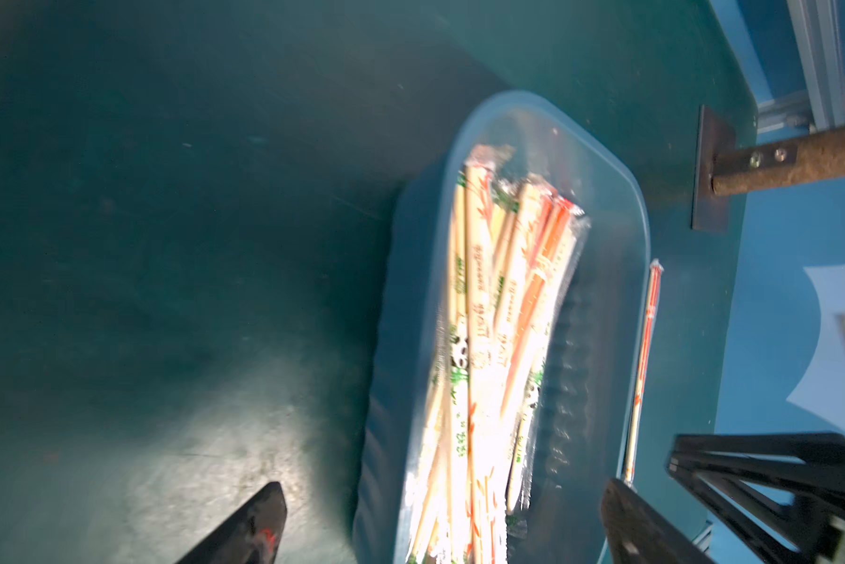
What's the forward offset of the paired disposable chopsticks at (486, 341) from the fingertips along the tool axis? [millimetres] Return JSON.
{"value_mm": 85}
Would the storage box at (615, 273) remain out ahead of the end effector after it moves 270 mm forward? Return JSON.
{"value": false}
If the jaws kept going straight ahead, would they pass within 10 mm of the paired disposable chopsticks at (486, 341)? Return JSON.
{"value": false}
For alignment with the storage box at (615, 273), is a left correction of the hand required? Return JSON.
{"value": false}
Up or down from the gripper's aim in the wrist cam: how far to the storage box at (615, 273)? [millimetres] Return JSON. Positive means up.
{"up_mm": 5}
